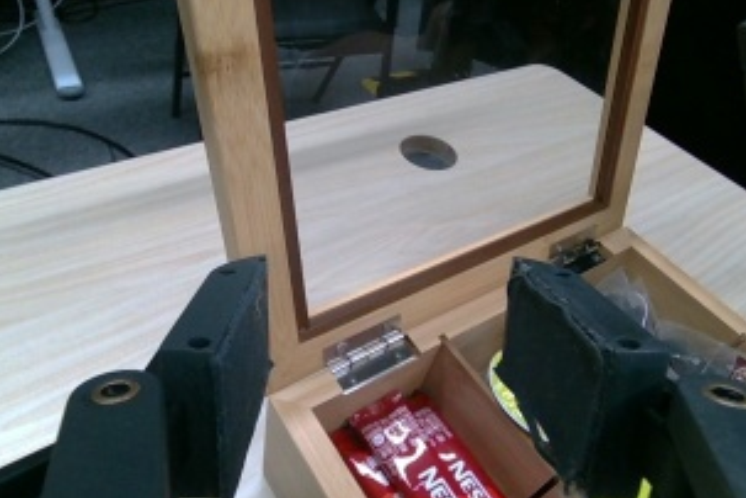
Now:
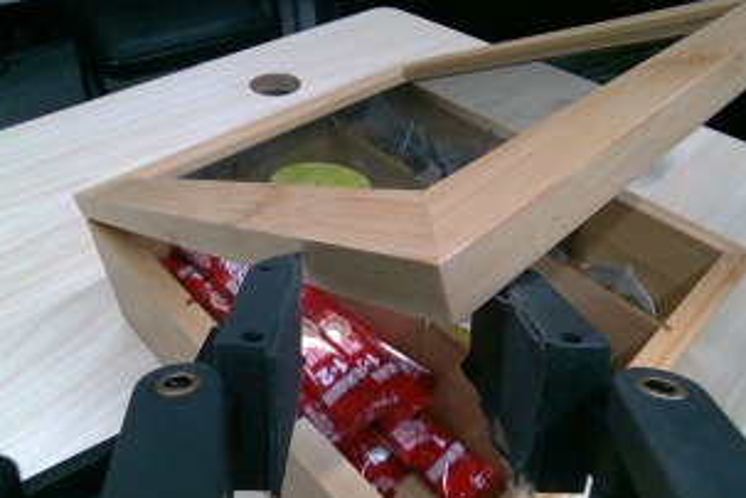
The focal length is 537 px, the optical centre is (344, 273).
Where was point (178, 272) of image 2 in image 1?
[360, 470]
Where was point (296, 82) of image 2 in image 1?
[452, 153]
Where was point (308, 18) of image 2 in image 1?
[408, 15]
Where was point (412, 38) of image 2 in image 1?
[578, 113]
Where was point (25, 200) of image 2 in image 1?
[151, 269]
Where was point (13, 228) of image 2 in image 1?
[137, 308]
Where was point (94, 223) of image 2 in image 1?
hidden
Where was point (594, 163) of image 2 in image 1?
out of view
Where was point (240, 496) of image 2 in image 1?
out of view
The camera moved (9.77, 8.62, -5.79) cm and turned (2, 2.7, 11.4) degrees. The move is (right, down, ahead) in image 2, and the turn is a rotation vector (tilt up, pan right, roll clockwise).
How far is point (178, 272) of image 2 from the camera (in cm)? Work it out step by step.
Same point in image 1: (360, 470)
Lens distortion: small
Corrected for the turn = (360, 470) rotated by (-2, -2.7, -11.4) degrees = (376, 486)
Parallax in y = 486 - 272 = 214 px
Pixels from centre = 486 - 273 = 213 px
Depth = (focal length * move down - pixels from centre * move ahead) / parallax = (537 * 8.62 - 213 * (-5.79)) / 214 = (4628.94 - (-1233.27)) / 214 = 5862.21 / 214 = 27.4 cm
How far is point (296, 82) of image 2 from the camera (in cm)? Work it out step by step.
Same point in image 1: (452, 153)
Lens distortion: small
Corrected for the turn = (452, 153) rotated by (-2, -2.7, -11.4) degrees = (402, 157)
Parallax in x = 402 - 296 = 106 px
Pixels from centre = 402 - 344 = 58 px
Depth = (focal length * move right - pixels from centre * move ahead) / parallax = (537 * 9.77 - 58 * (-5.79)) / 106 = (5246.49 - (-335.82)) / 106 = 5582.31 / 106 = 52.7 cm
